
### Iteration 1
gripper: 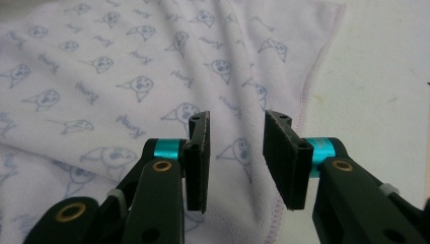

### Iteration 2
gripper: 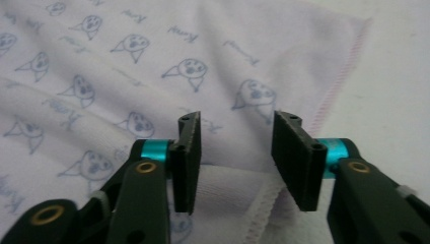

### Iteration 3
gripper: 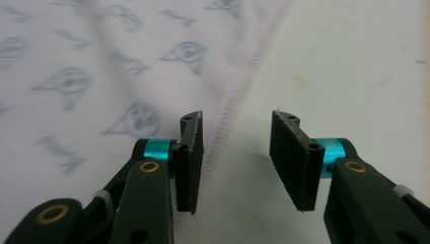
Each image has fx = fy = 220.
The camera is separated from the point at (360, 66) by 145 millimeters.
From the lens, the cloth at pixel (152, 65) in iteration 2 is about 141 millimeters away.
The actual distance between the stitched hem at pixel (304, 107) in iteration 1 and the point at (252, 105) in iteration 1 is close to 39 millimeters.
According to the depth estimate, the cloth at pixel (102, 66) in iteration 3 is 136 millimeters from the camera.
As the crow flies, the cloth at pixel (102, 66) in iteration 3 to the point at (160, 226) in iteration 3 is 120 millimeters.
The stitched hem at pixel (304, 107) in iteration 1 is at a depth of 165 millimeters.
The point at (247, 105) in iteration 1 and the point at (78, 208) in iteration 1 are 132 millimeters apart.
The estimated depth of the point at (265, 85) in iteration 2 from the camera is 113 millimeters.
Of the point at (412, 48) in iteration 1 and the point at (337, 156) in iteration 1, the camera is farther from the point at (412, 48) in iteration 1.
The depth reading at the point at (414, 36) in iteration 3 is 164 millimeters.
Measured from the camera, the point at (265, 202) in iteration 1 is 126 millimeters away.
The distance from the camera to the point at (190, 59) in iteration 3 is 141 millimeters.
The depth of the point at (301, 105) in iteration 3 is 127 millimeters.
